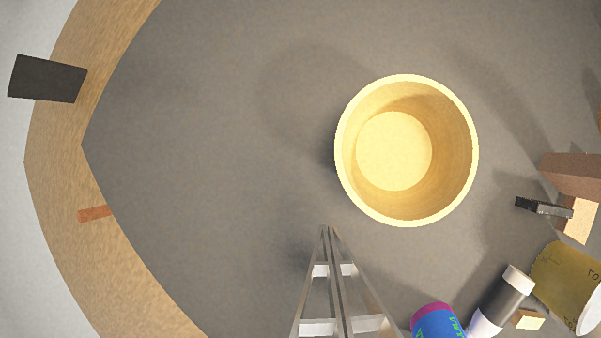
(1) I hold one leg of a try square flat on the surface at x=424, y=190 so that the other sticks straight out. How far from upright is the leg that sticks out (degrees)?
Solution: 76
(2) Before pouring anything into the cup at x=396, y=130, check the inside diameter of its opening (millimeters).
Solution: 90
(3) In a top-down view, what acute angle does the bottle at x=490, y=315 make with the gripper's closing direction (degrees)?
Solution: 63
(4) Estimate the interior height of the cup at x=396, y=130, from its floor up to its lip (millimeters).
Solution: 63
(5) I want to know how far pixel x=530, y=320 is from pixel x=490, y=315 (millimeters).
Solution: 103
